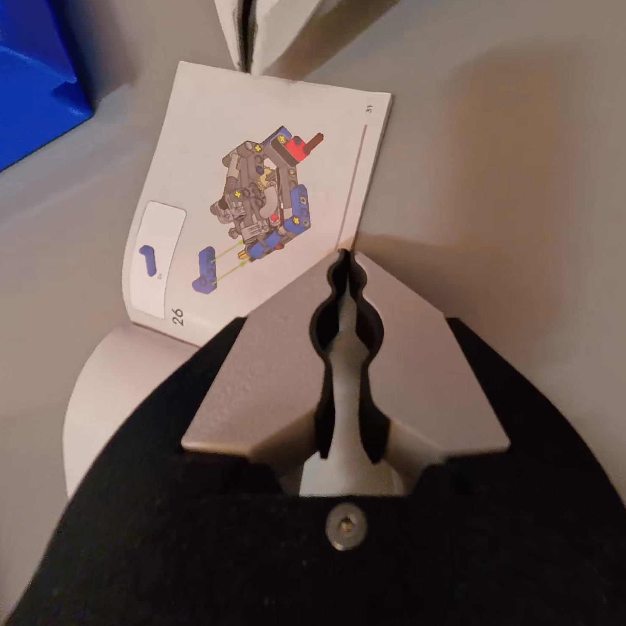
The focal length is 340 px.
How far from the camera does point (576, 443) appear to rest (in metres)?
0.06

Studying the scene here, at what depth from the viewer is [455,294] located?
14.0cm

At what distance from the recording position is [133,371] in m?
0.17

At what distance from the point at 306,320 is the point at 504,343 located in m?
0.09

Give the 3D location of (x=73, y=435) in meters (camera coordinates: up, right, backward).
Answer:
(-0.056, -0.109, -0.178)

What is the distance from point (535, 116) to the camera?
0.12 metres

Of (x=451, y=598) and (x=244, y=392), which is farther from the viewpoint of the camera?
(x=244, y=392)

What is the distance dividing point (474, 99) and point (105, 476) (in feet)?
0.55

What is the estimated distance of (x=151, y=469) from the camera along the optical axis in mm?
66

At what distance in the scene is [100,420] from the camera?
0.17 metres

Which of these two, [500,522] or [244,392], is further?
[244,392]

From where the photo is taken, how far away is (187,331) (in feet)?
0.58

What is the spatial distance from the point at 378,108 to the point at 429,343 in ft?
0.36

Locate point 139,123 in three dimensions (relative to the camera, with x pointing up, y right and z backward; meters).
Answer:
(0.095, -0.084, -0.175)

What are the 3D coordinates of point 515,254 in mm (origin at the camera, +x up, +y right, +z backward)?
(25, 84, -131)

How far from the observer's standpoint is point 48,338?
0.21 metres

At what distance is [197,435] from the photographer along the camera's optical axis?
0.07m

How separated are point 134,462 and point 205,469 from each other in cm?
1.3

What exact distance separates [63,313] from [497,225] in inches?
8.85

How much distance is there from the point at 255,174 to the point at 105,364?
0.12 meters
